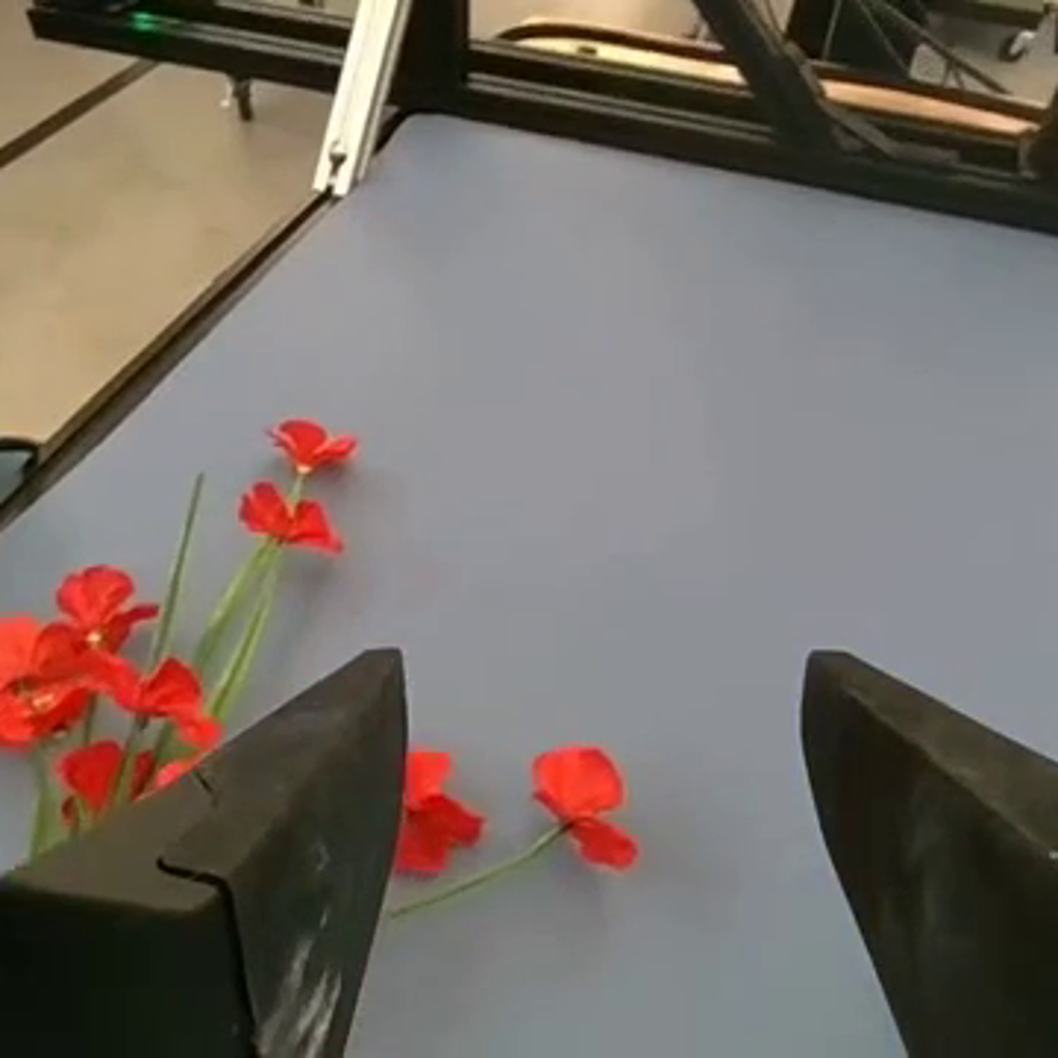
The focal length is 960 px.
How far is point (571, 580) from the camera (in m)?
0.32
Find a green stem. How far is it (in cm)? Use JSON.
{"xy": [486, 877], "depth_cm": 24.6}
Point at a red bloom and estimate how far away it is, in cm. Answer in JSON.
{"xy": [577, 777], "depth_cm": 24.6}
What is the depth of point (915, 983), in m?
0.08
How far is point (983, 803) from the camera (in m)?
0.07
